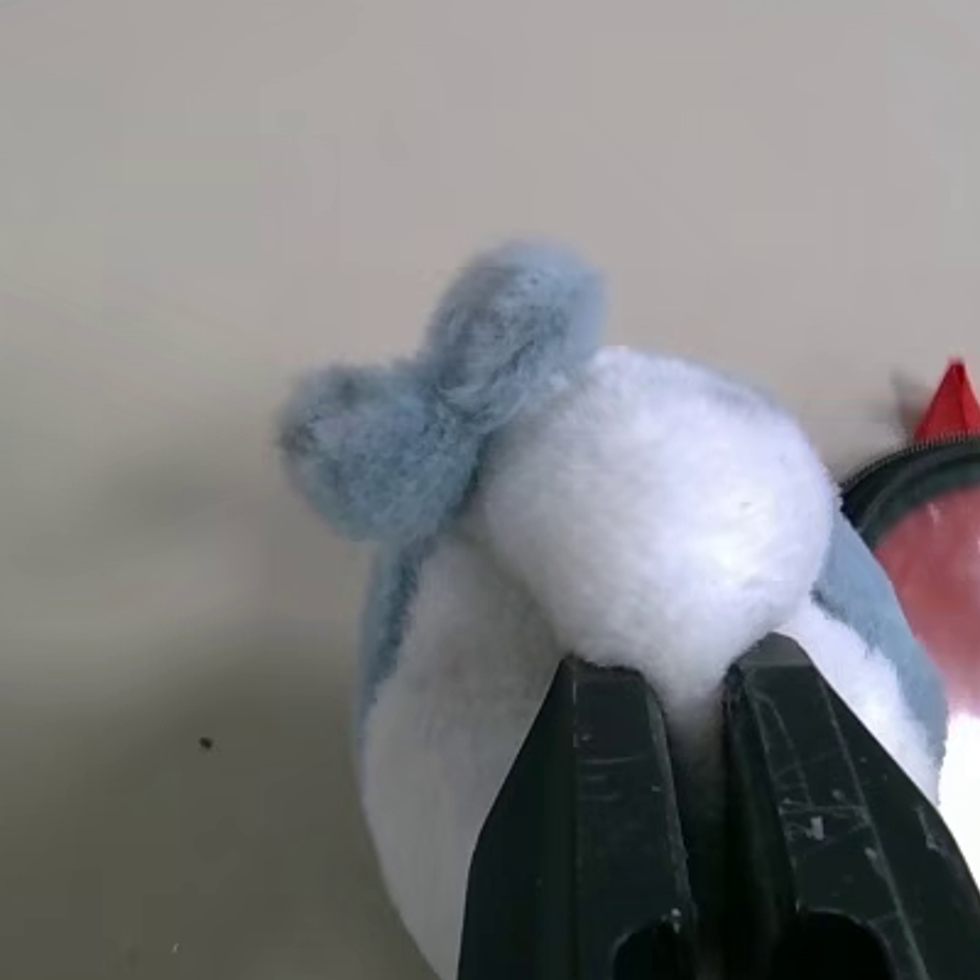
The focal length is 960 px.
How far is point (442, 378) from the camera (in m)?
0.094
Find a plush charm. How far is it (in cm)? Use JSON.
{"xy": [559, 493], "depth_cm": 8.9}
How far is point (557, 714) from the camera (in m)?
0.077
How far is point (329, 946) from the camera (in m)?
0.131
